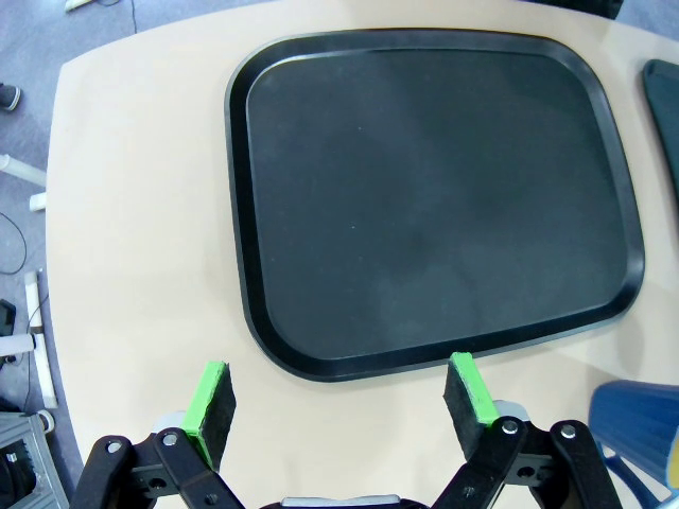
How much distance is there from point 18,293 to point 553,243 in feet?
5.212

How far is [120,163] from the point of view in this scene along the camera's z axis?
270mm

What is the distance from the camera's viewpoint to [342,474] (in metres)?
0.260

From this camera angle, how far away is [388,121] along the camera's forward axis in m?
0.279

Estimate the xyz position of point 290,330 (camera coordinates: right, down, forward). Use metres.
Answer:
(-0.034, 0.048, 0.264)

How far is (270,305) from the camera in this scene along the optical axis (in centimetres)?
26.5

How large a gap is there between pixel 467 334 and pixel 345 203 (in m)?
0.131

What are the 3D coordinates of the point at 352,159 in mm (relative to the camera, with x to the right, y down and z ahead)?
(10, -74, 275)

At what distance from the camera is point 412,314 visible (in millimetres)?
269

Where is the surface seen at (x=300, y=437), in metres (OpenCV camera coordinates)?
(-0.028, 0.129, 0.261)

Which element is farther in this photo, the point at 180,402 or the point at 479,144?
the point at 479,144

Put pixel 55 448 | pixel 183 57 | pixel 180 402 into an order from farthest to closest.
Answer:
pixel 55 448 → pixel 183 57 → pixel 180 402

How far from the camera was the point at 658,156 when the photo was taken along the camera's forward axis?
29.6cm

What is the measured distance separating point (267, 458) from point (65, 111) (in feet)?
1.141

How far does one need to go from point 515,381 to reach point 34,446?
142.4 cm

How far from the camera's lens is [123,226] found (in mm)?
267

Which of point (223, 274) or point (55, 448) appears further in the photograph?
point (55, 448)

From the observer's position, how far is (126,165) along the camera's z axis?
0.886ft

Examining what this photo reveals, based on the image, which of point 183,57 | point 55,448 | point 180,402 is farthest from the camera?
point 55,448

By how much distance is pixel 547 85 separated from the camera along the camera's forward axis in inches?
11.44

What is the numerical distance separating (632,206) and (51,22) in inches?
84.62

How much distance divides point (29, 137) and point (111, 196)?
1.437 m
